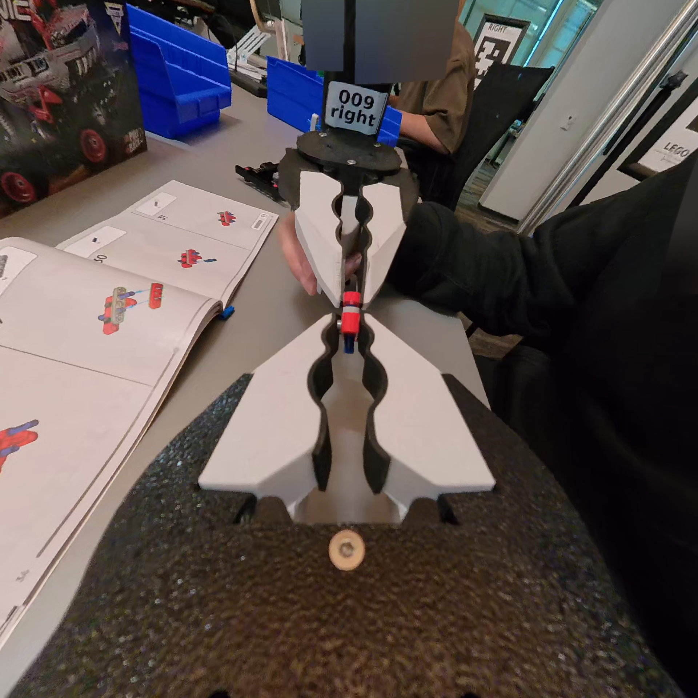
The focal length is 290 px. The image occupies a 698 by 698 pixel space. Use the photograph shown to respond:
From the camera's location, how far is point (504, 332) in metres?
0.379

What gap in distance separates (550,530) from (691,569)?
218mm

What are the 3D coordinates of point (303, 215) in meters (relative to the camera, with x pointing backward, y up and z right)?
(-0.160, 0.073, -0.025)

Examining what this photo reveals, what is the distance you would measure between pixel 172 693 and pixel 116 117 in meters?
0.461

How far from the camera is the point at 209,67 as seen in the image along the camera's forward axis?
50.8 centimetres

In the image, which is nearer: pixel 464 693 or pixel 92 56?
pixel 464 693

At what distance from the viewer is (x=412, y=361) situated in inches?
4.02

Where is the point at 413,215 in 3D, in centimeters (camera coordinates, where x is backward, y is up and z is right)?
(-29.3, 13.4, 6.4)

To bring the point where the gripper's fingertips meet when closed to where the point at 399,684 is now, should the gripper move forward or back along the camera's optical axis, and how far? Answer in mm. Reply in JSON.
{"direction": "back", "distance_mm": 115}

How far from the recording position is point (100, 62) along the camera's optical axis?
27.7 centimetres

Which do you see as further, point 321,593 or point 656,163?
point 656,163

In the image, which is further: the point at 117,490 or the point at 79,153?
the point at 79,153

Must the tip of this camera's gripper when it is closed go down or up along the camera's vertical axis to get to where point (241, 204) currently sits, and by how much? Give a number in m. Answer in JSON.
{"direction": "up", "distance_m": 0.163}

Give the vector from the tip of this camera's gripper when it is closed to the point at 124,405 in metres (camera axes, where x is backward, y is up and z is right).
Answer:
(-0.009, -0.046, -0.124)

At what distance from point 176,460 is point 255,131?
706 mm

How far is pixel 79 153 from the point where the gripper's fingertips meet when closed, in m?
0.336

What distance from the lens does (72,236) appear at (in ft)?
0.785

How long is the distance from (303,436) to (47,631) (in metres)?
0.131

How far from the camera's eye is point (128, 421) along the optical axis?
159 mm

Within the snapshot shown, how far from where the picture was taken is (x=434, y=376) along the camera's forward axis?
0.314 feet

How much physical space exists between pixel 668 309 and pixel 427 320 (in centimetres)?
18.5

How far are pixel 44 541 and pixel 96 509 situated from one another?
0.017 meters

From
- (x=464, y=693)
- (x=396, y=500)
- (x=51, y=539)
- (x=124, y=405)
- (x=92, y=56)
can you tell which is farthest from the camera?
(x=92, y=56)

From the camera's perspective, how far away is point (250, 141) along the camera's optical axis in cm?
53.1

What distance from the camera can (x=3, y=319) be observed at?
163 mm

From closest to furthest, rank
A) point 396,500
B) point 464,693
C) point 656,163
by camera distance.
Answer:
point 464,693 → point 396,500 → point 656,163

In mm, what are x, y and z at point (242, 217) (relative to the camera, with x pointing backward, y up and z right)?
(-342, 153, -124)
